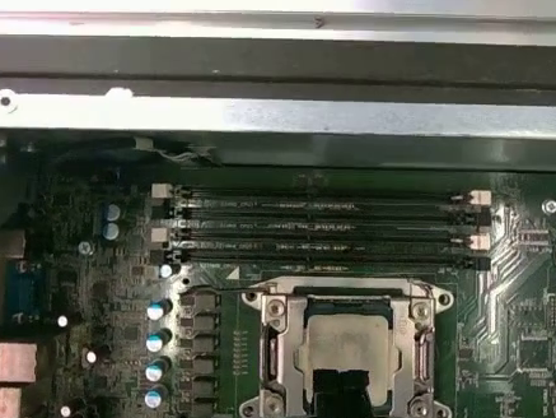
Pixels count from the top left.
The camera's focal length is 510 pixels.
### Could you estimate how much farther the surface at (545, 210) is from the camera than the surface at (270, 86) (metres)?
0.14

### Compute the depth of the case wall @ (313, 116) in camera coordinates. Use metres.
0.10

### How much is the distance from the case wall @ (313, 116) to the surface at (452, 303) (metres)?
0.18

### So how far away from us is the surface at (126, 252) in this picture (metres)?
0.25

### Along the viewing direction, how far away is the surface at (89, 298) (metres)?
0.25

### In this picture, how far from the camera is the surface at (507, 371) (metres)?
0.24

